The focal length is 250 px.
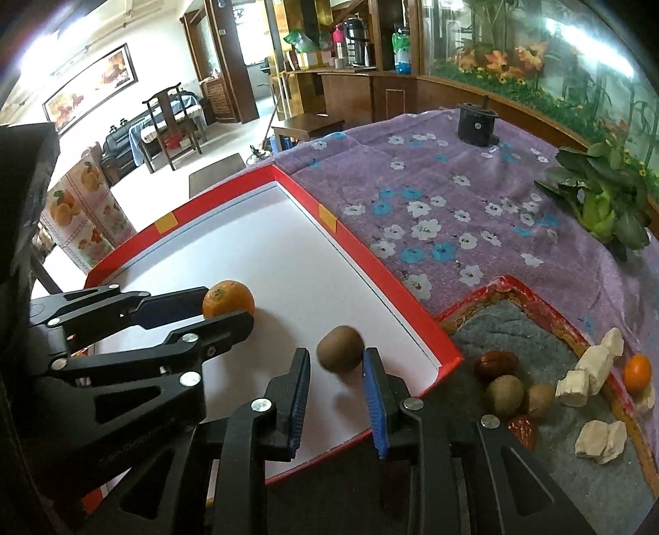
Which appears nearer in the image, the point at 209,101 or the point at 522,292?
the point at 522,292

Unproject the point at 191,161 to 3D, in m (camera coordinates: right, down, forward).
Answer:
(-1.589, -1.490, 2.271)

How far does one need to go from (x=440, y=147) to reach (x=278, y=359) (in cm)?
34.3

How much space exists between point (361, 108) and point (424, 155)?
122.8cm

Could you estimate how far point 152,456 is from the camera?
46 millimetres

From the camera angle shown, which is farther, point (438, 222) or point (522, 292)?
point (438, 222)

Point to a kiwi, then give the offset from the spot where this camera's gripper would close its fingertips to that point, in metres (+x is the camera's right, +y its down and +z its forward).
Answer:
(340, 349), offset (0.003, -0.009, -0.008)

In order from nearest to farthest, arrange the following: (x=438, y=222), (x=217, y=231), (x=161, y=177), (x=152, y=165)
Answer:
(x=438, y=222)
(x=217, y=231)
(x=161, y=177)
(x=152, y=165)

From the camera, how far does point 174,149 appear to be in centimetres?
257.6

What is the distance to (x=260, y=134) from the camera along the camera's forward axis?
2.333 m

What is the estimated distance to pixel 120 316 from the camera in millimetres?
107

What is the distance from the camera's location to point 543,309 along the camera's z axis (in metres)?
0.135

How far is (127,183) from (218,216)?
3.804 m

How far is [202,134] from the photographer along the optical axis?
2553 mm

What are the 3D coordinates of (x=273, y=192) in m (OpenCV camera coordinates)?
(-0.062, -0.107, 0.251)

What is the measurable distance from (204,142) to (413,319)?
3.610 meters

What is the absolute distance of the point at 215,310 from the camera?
135 mm

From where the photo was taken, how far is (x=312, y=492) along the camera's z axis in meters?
0.099
